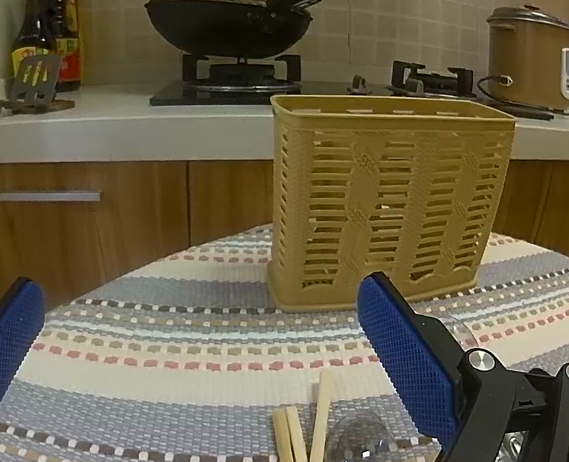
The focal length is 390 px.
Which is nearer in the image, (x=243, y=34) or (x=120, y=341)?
(x=120, y=341)

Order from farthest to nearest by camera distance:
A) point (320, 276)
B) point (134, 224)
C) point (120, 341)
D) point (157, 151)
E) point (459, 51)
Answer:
1. point (459, 51)
2. point (134, 224)
3. point (157, 151)
4. point (320, 276)
5. point (120, 341)

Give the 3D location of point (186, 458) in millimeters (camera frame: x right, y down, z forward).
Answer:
(-43, 119, 173)

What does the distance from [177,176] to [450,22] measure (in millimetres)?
995

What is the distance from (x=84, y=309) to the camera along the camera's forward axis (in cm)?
26.0

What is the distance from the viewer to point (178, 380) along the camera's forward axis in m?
0.220

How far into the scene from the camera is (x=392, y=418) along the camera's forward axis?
0.204 metres

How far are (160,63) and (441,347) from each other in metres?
0.975

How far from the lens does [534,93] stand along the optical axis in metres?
0.782

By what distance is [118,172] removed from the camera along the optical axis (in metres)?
0.416

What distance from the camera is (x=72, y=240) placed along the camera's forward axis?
44.5 cm

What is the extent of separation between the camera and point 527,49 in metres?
0.748

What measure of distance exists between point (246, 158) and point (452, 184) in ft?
0.782

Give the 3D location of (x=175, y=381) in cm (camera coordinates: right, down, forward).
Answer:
(-6.1, 9.3, 22.0)

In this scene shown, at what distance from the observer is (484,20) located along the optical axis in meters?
0.993

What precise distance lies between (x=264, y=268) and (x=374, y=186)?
0.131m

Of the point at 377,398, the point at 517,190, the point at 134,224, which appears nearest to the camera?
the point at 377,398

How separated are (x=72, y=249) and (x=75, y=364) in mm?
282

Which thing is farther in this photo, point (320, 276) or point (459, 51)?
point (459, 51)

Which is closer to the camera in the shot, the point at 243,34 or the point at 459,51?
the point at 243,34

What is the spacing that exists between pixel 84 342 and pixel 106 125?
25.0 centimetres

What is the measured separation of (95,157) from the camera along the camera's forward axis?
1.294 feet

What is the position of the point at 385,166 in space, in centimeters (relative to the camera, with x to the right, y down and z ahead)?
(6.5, -3.9, 24.3)
